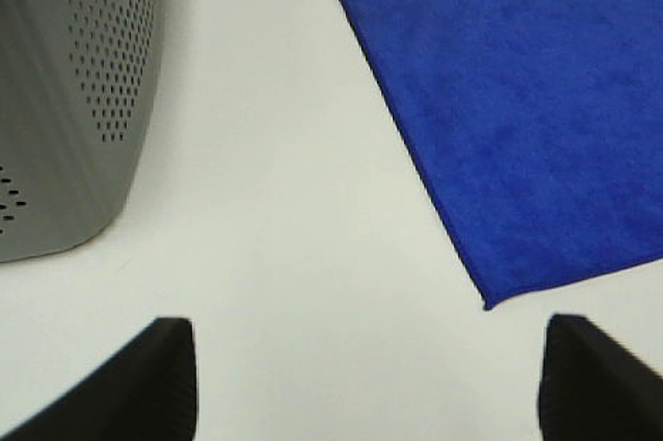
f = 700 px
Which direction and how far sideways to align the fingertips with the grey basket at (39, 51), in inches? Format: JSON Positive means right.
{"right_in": -6}
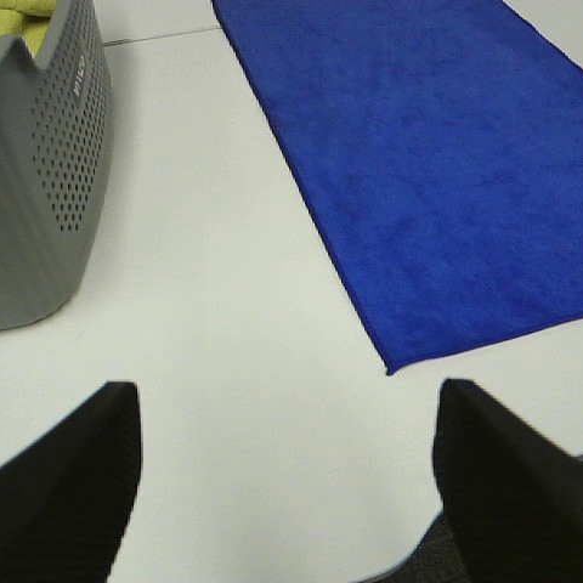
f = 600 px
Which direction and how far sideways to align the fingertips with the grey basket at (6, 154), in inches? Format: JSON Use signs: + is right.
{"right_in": -6}
